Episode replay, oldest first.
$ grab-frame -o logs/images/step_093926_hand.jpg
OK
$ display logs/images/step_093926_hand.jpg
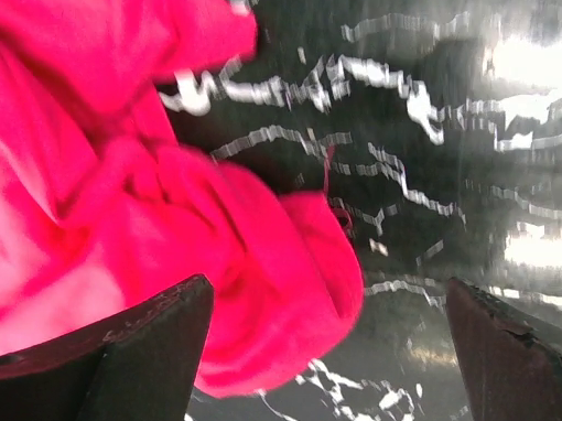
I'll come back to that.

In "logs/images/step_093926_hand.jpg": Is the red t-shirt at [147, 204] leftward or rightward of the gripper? Left, as far as I can tell.
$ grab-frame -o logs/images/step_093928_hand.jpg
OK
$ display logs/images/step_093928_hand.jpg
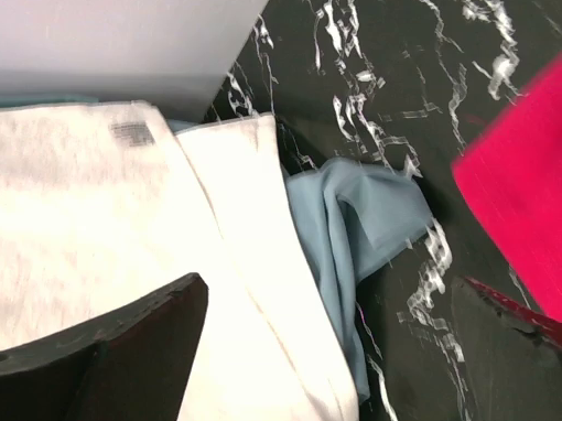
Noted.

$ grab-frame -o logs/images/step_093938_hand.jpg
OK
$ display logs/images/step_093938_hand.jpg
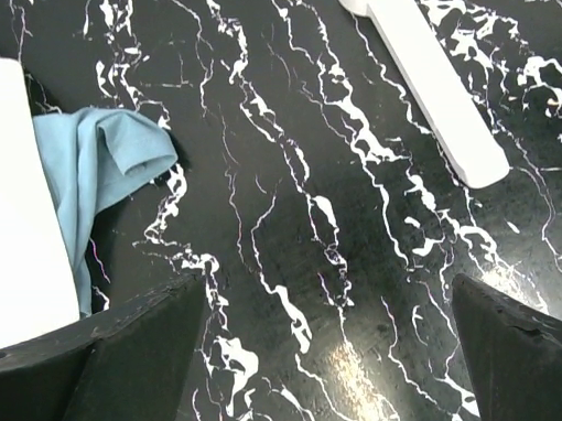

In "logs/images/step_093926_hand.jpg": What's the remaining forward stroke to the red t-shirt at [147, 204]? 4.1 centimeters ahead.
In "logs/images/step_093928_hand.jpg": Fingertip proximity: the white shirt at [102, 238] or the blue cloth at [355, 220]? The closer one is the blue cloth.
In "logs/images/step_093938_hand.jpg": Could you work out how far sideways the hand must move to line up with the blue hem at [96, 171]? That's 18.6 centimeters left.
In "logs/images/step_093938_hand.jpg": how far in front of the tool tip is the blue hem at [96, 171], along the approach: 16.9 centimeters more.
